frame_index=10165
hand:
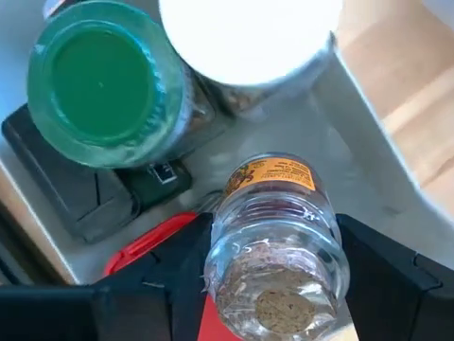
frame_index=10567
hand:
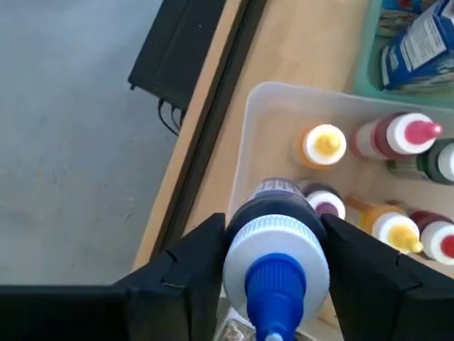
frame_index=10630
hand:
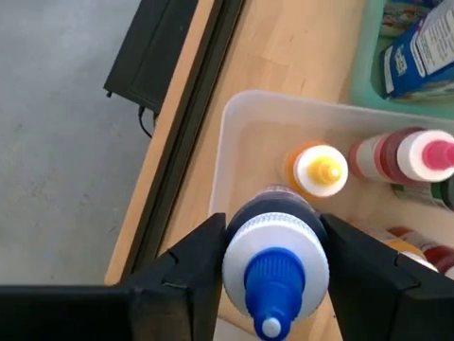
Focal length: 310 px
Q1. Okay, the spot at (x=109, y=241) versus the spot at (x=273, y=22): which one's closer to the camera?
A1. spot at (x=273, y=22)

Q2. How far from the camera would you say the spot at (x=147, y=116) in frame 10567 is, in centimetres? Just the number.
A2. 117.5

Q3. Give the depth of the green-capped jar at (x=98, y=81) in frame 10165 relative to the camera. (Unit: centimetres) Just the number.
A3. 8.4

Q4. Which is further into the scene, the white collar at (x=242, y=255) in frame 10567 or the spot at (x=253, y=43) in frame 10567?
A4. spot at (x=253, y=43) in frame 10567

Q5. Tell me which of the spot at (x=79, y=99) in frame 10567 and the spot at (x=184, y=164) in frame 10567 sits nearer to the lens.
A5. spot at (x=184, y=164) in frame 10567

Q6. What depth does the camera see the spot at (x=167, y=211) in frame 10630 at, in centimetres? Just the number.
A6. 25.0

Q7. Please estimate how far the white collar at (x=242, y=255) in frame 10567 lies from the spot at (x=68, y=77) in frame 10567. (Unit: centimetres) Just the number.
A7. 134.3

